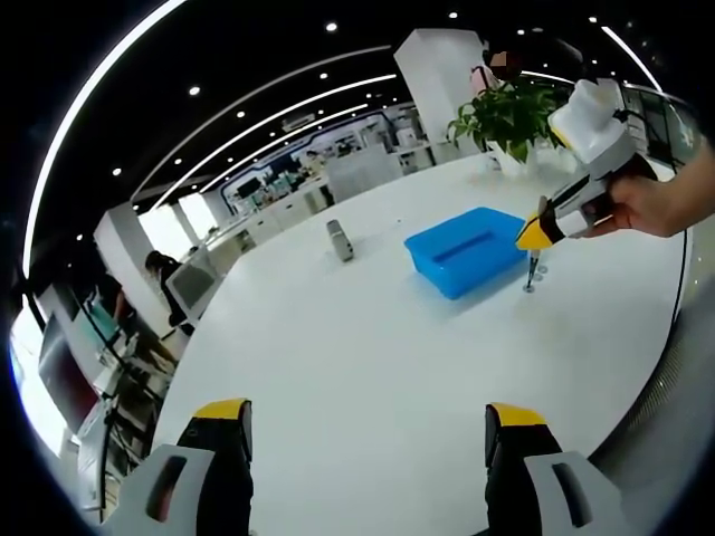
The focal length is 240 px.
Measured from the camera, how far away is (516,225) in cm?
29.9

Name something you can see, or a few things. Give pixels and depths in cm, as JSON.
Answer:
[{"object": "tweezers", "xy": [533, 267], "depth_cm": 23.4}, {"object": "container", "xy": [464, 251], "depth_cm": 36.8}]

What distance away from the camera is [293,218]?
2.493 m

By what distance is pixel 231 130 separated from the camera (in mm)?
3131

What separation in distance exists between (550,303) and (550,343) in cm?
6.2

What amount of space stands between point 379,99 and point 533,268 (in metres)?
6.058

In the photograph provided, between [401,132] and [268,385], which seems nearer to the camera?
[268,385]

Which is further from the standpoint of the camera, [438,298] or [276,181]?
[276,181]

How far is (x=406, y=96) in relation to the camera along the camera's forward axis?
4.227 meters

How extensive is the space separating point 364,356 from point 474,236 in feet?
0.928

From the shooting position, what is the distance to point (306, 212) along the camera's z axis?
250.3 centimetres

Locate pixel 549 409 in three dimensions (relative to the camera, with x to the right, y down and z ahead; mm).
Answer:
(154, 103, 141)

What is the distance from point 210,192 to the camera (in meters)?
4.568

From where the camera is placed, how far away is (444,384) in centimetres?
21.1

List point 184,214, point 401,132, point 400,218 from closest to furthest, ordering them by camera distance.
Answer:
point 400,218, point 401,132, point 184,214

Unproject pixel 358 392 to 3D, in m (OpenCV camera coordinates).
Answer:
(-0.014, 0.111, 0.241)

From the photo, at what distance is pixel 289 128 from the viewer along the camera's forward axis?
4.294 metres

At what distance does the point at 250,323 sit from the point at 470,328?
16.81 inches
